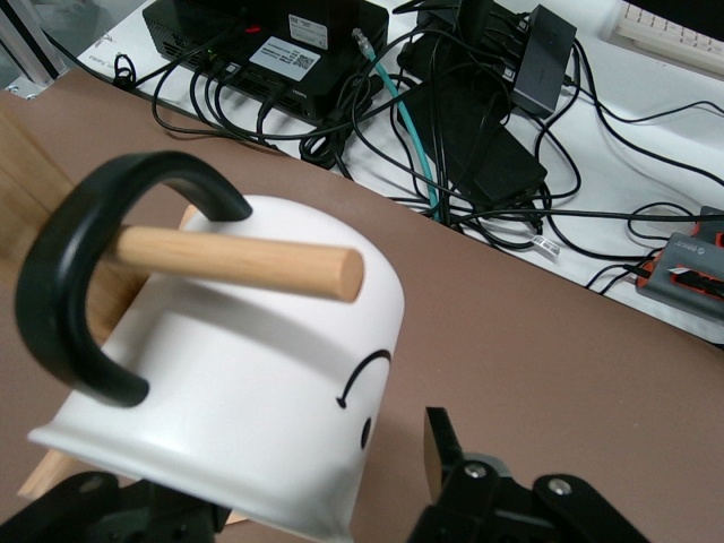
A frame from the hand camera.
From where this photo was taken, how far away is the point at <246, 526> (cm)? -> 34.4 cm
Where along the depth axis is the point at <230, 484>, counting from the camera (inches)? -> 3.8 in
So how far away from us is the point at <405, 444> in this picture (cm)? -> 37.8 cm
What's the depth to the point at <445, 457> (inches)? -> 4.8 in
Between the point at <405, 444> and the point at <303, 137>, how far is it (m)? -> 0.339 m
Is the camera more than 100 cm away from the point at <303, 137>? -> no
